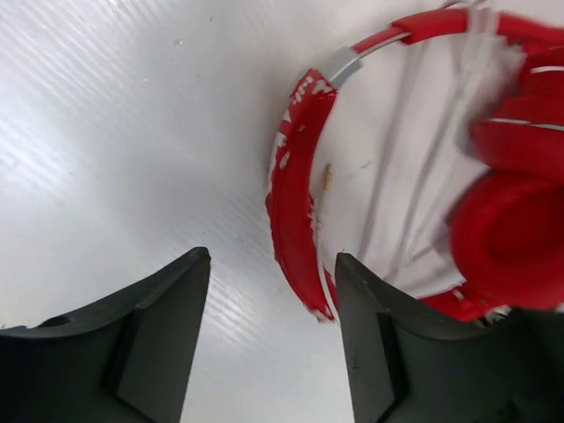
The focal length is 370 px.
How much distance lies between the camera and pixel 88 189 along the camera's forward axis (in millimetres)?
172

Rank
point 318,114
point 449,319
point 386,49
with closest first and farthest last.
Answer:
point 449,319
point 318,114
point 386,49

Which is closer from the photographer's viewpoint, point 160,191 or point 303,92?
point 303,92

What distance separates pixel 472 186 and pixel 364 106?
3.80 inches

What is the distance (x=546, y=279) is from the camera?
0.174 m

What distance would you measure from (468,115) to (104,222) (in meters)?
0.204

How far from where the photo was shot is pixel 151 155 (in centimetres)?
17.2

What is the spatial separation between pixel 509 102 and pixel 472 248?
0.261ft

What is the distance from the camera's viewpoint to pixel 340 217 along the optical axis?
0.214 m

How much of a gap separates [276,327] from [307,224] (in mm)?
96

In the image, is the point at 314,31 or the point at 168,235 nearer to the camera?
the point at 314,31

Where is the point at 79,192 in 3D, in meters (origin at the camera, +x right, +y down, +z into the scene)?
(-0.095, -0.009, 0.171)

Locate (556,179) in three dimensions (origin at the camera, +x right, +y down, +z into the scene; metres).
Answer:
(0.124, -0.014, 0.162)

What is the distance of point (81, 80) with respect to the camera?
0.496 ft

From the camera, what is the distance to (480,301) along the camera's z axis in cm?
21.7

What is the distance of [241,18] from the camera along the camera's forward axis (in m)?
0.156

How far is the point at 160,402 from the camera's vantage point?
9.7 cm
